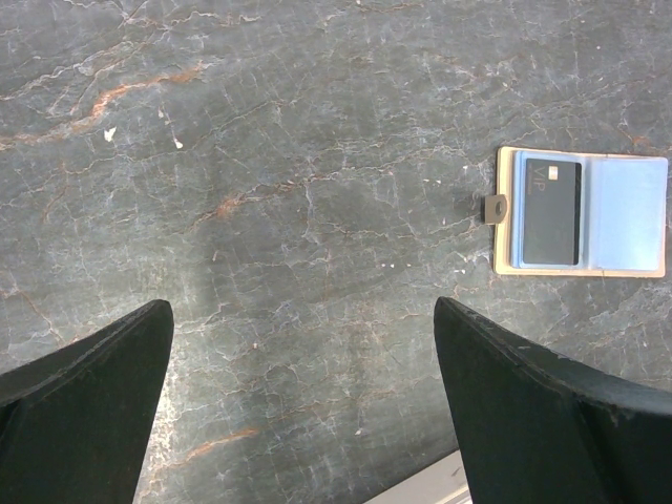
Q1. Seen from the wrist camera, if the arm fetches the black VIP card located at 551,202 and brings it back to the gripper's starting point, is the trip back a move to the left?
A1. yes

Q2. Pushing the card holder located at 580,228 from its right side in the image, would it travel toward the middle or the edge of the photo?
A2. the middle

